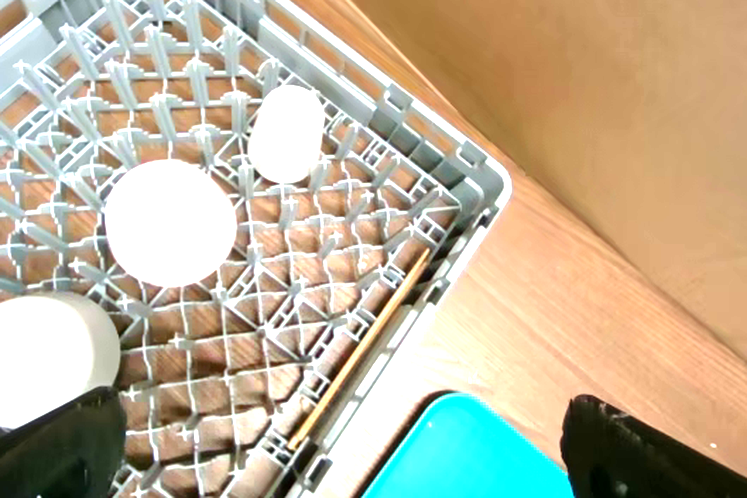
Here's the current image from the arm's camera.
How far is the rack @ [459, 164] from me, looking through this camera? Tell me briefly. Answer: The rack @ [459, 164] sits about 495 millimeters away.
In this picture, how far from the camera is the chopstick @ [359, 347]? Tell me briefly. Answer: Depth: 480 millimeters.
